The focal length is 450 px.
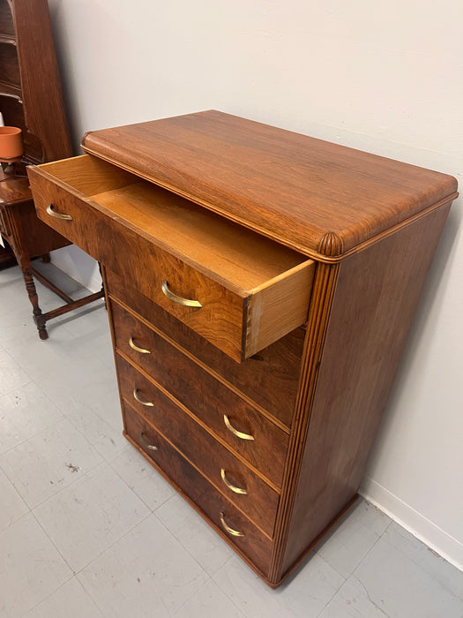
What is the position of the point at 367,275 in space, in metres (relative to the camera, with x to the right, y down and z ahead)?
(0.21, -0.05, 0.71)

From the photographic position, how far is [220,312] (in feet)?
2.01

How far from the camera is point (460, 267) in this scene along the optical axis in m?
0.94

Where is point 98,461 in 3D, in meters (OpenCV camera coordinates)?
(-0.44, 0.50, 1.48)

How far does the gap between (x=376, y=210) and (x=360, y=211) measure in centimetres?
3

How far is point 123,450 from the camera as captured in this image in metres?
1.52

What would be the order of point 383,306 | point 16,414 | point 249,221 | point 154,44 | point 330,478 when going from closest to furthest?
1. point 249,221
2. point 383,306
3. point 330,478
4. point 154,44
5. point 16,414

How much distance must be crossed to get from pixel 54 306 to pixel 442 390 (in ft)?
5.75

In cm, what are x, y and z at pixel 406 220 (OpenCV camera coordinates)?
(28, -14, 72)

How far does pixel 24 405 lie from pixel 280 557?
109 cm

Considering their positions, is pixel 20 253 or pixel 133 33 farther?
pixel 20 253

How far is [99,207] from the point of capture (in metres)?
0.76

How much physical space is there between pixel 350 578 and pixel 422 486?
1.05 ft

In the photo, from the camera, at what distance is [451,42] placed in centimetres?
79

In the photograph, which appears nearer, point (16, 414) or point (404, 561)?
point (404, 561)

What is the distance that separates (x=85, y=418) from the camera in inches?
63.9

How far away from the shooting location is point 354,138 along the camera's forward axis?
0.98m

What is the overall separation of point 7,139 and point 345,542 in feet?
5.70

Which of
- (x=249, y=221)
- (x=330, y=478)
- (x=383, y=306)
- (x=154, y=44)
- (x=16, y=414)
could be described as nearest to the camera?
(x=249, y=221)

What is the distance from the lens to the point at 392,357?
3.35 ft

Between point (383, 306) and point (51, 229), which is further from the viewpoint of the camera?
point (51, 229)

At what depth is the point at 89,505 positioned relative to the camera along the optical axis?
1.36 meters

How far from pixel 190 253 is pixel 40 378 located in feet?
4.04
